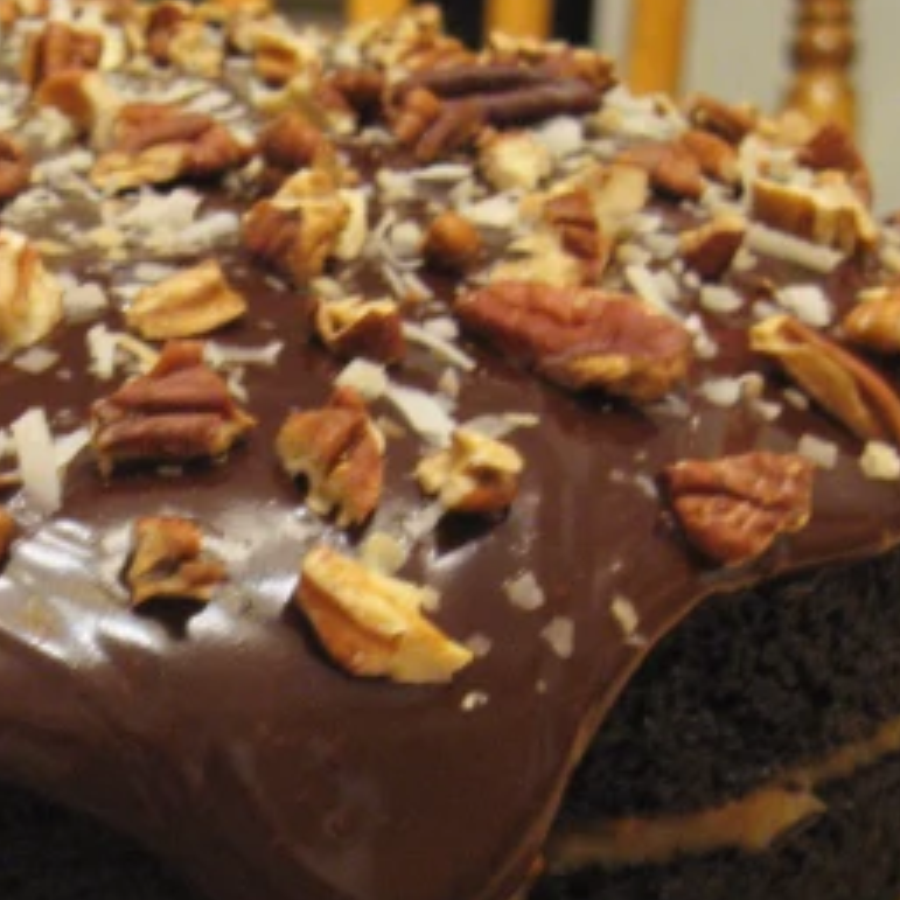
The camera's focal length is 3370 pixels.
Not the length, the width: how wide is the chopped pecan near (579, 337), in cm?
1.1 cm
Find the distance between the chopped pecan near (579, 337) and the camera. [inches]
14.8 in
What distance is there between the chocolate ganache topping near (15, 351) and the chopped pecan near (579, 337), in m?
0.063 m
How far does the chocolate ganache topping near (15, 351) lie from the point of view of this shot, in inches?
14.7 in
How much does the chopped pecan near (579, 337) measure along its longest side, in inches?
1.1 in
